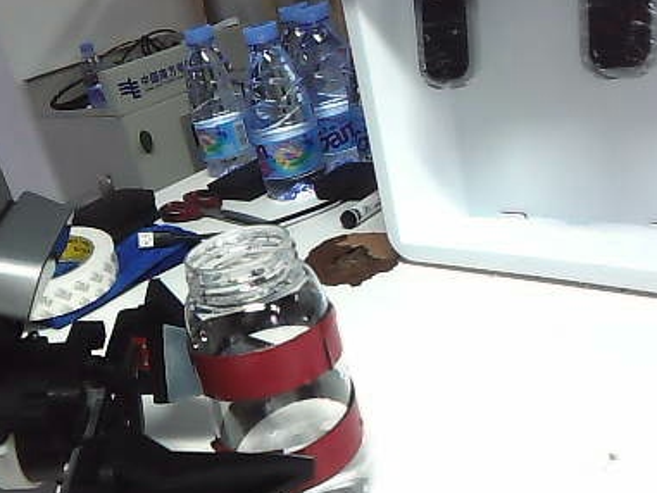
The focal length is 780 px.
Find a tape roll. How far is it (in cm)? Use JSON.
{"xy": [92, 250], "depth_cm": 64.4}
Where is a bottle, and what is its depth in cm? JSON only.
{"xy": [283, 130], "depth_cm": 74.1}
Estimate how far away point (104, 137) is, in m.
2.327
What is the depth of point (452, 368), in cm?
42.8
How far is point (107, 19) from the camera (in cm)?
280.3
